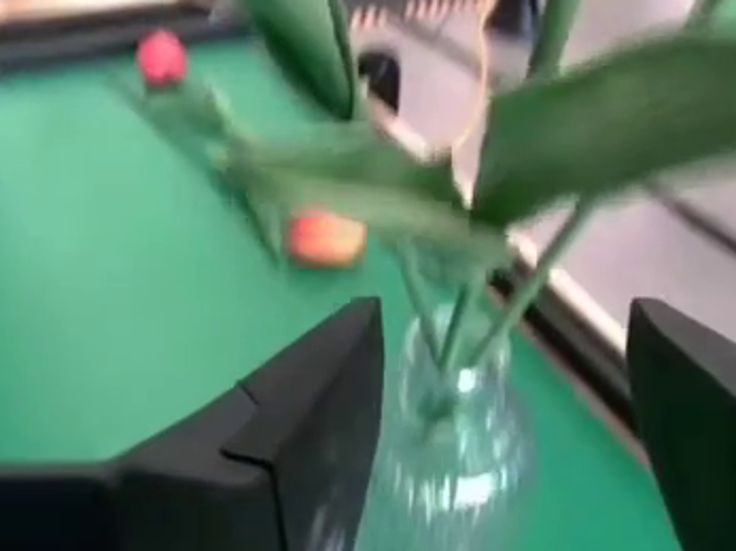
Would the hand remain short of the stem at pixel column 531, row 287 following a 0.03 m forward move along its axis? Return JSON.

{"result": true}

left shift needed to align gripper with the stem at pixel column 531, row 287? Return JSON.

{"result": false}

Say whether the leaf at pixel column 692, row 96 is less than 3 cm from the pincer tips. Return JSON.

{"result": false}

